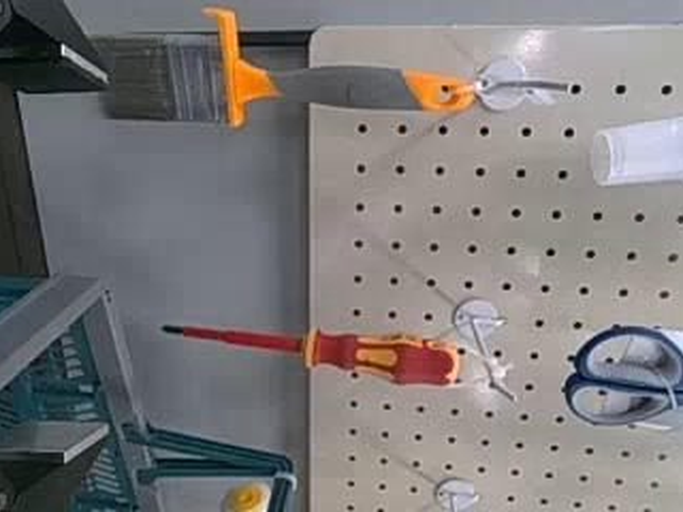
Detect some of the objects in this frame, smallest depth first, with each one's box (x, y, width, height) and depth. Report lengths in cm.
1. orange gray paintbrush: [94, 9, 382, 117], 27.5 cm
2. white pegboard hook: [474, 58, 96, 53], 30.7 cm
3. white pegboard hook: [452, 299, 65, 102], 36.5 cm

